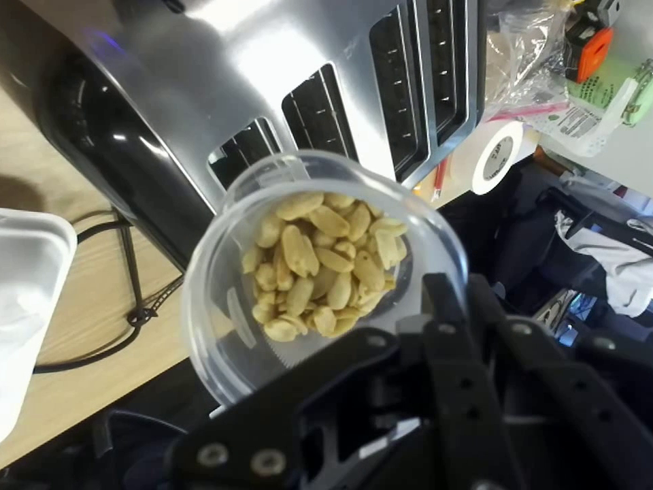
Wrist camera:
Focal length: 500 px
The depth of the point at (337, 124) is 308 mm.
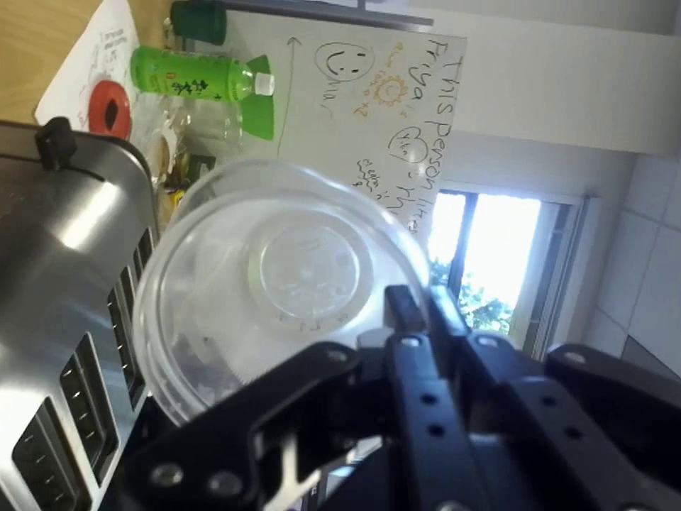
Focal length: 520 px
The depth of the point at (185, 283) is 190 mm.
